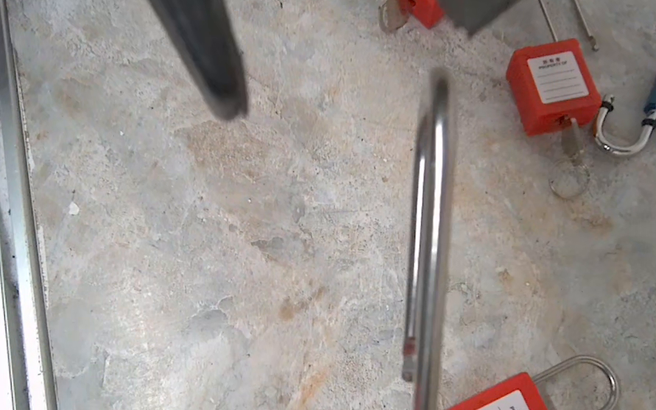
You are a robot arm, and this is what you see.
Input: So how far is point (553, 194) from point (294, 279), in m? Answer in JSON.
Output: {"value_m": 0.158}
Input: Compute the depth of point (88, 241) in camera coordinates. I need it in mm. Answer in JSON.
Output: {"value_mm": 300}
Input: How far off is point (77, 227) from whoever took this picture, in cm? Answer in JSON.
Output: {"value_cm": 30.5}
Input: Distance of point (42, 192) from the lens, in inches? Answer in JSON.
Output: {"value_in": 12.4}
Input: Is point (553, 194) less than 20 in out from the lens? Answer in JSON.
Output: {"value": true}
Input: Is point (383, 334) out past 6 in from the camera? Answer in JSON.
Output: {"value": true}
